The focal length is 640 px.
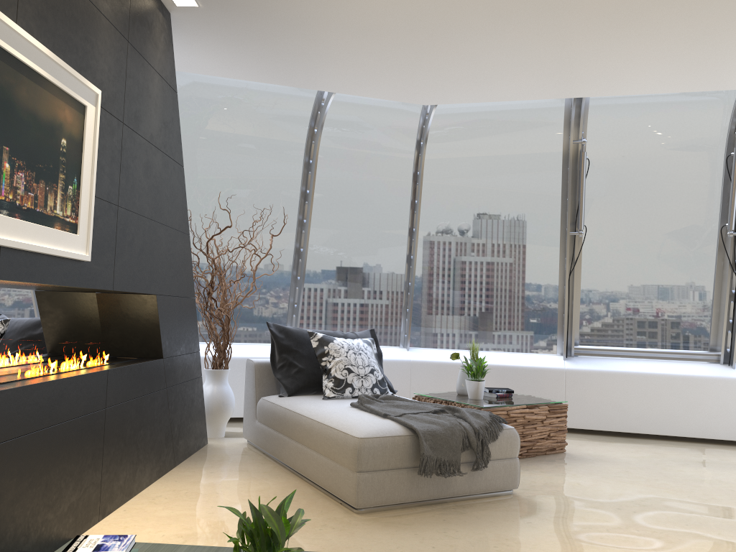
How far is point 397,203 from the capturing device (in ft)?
22.2

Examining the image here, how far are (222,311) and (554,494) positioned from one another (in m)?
2.97

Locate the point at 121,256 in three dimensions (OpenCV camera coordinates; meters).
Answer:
(-1.29, -0.10, 3.35)

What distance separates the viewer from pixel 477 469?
12.3 feet

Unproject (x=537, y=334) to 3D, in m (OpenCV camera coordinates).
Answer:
(1.81, 0.62, 6.80)

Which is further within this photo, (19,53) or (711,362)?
(711,362)

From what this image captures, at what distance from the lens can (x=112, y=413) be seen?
10.8ft

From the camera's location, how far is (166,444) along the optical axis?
4.14 meters

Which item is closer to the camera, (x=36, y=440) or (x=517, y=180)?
(x=36, y=440)

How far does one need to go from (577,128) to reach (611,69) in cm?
160

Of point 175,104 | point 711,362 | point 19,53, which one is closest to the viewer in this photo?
point 19,53

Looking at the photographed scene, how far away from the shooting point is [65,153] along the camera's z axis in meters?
2.71

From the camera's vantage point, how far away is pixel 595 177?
6313 mm

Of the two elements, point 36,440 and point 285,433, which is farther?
point 285,433

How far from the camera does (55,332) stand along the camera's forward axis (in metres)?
3.42

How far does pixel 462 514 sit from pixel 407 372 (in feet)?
10.3

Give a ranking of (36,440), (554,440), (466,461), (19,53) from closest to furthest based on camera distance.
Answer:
1. (19,53)
2. (36,440)
3. (466,461)
4. (554,440)

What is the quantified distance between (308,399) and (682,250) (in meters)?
4.04

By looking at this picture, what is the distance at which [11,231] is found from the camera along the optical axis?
92.1 inches

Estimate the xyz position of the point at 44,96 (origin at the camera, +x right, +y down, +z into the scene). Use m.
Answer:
(-1.29, -0.72, 2.54)

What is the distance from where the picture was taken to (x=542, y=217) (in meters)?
6.52

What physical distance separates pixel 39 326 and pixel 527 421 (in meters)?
3.56

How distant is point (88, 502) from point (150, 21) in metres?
2.60
